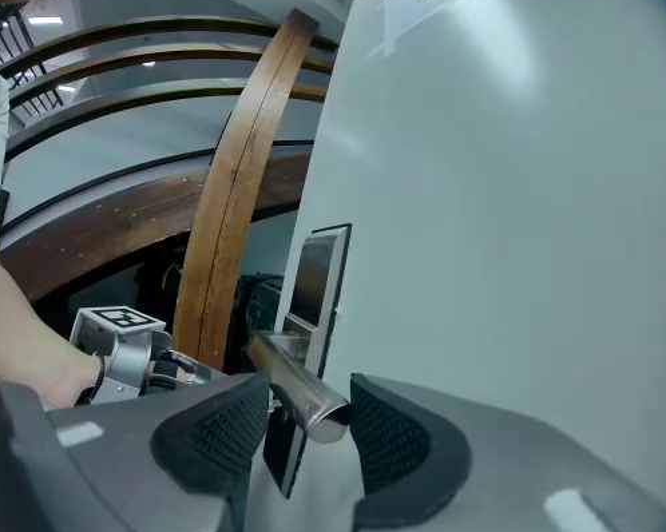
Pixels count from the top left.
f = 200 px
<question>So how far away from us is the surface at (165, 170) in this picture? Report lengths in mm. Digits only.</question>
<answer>1515</answer>
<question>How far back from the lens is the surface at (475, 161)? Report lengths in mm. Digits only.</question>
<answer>110</answer>
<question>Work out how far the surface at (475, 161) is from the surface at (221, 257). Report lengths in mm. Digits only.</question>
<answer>568</answer>
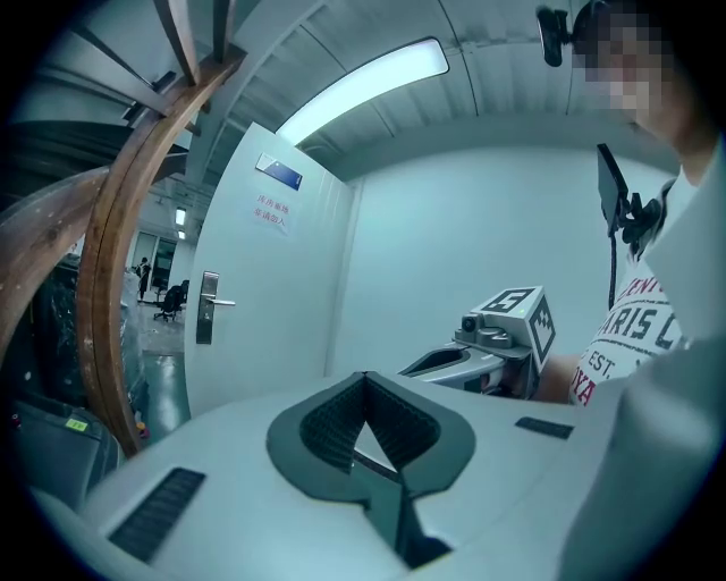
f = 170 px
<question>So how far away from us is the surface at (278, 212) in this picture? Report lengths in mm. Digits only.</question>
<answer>885</answer>
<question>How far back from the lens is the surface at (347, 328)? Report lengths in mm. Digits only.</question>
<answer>1174</answer>
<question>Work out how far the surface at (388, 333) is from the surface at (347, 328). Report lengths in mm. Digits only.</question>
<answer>304</answer>
